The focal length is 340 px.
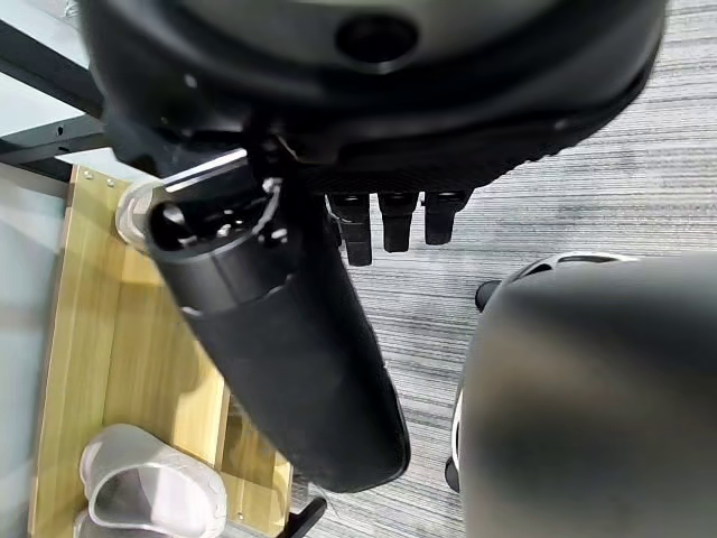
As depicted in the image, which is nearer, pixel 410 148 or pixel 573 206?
pixel 410 148

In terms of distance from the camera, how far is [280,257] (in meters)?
0.059

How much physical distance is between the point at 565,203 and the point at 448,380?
13.57 inches

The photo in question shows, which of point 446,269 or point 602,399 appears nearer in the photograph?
point 602,399

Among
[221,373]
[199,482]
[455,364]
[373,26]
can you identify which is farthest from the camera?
[455,364]

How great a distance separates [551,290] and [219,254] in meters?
0.076

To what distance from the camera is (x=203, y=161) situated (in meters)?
0.054

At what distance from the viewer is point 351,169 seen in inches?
2.37

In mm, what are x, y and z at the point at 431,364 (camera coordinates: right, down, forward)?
(130, 149, 591)

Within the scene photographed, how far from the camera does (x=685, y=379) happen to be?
0.174 feet

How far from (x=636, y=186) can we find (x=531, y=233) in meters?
0.158

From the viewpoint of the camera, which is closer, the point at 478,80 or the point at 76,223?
the point at 478,80

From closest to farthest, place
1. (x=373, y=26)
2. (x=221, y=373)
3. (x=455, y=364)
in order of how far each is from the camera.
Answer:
1. (x=373, y=26)
2. (x=221, y=373)
3. (x=455, y=364)

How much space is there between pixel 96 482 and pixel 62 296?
8.99 inches

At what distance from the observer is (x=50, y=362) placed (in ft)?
1.359

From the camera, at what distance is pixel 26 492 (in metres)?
0.409

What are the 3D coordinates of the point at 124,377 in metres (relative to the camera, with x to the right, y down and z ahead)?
(-0.323, 0.135, 0.468)

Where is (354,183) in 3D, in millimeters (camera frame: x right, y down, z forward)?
(-1, -19, 66)

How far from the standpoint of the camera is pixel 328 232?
0.227 ft

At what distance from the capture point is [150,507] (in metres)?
0.388

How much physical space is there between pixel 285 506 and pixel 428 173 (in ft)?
2.105

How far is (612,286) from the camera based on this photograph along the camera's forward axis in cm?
7.5

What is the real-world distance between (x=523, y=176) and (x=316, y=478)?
23.62 inches
